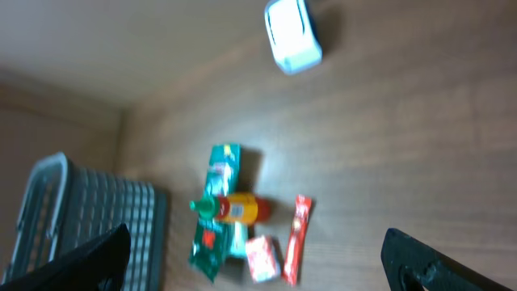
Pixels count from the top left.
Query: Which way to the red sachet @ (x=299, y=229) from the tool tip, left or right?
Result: right
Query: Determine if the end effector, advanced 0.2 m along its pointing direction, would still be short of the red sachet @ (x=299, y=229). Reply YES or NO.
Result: YES
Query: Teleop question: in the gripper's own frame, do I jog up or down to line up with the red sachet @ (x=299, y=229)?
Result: down
